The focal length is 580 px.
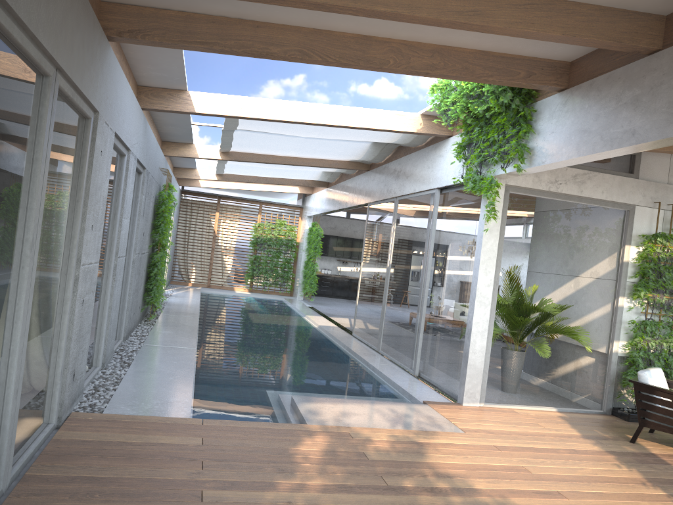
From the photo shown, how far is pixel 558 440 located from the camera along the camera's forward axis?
5.85 m

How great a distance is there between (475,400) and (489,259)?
167 centimetres

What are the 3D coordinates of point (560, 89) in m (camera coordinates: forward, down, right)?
(5.60, -1.57, 2.15)

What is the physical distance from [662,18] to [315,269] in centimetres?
1395

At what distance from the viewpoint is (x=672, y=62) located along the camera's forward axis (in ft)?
14.0

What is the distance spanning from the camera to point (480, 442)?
5.46 m

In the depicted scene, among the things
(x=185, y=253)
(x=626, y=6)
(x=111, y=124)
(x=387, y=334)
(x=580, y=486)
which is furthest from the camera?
(x=185, y=253)

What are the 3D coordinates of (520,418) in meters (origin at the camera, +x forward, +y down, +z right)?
(6.56, 1.87, 2.07)

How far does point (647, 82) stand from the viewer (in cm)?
449

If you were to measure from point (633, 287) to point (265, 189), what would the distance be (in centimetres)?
1285

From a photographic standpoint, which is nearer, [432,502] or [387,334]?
[432,502]

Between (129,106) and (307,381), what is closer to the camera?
(129,106)

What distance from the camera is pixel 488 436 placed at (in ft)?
18.6

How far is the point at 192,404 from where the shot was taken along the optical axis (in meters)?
5.86

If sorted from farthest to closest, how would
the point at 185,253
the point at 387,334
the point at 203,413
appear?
the point at 185,253 > the point at 387,334 > the point at 203,413

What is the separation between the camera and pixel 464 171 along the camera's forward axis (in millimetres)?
7542

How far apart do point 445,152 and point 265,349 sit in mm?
4219

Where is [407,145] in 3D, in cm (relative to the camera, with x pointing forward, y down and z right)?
(961, -176, 117)

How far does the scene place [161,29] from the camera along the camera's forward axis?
4.73 metres

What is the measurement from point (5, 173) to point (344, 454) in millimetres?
3186

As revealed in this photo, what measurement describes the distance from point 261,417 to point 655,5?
480cm

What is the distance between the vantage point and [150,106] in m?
7.23

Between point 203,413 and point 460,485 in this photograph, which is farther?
point 203,413
